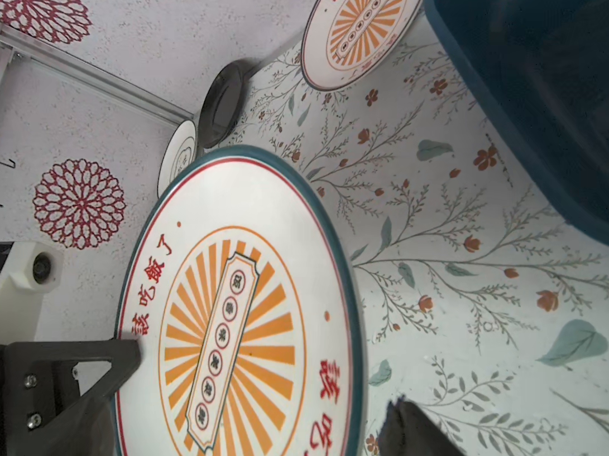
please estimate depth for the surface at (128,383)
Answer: The depth is 8.7 inches.
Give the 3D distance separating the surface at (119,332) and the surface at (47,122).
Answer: I'd say 24.7 inches.
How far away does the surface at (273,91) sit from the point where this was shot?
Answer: 21.6 inches from the camera.
